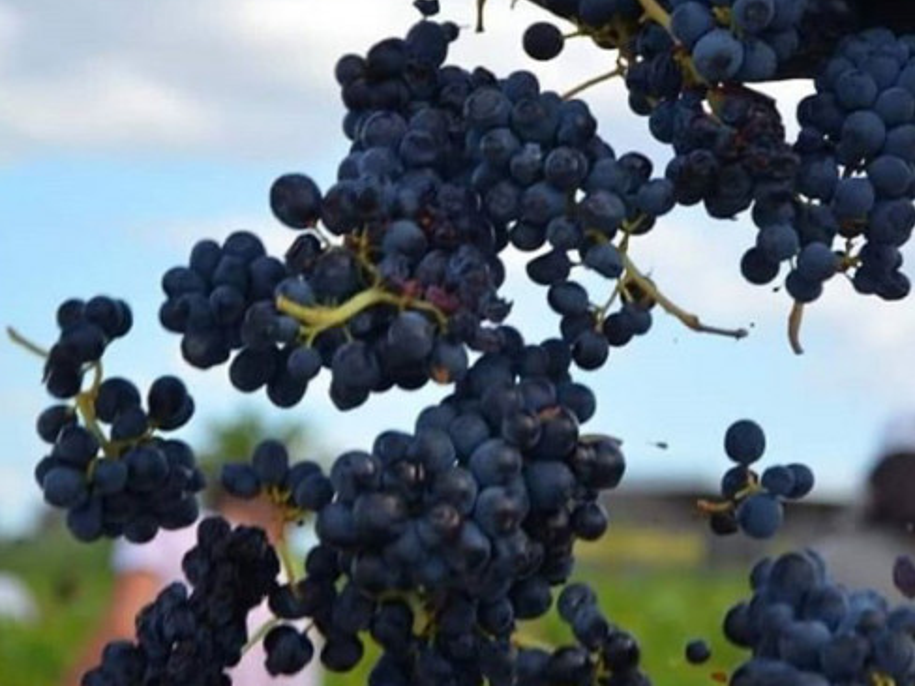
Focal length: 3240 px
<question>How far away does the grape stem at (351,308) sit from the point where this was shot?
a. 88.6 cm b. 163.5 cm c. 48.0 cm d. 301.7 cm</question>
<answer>a</answer>
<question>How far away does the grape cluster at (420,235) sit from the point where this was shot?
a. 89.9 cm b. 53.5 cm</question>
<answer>a</answer>
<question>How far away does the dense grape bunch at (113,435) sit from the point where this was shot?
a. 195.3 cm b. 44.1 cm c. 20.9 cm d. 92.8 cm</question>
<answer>d</answer>
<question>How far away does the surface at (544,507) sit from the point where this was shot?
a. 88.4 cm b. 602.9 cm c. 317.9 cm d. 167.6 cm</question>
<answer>a</answer>
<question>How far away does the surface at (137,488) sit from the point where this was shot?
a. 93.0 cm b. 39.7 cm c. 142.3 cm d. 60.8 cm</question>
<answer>a</answer>
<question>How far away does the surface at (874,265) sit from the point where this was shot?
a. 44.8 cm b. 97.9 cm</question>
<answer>b</answer>
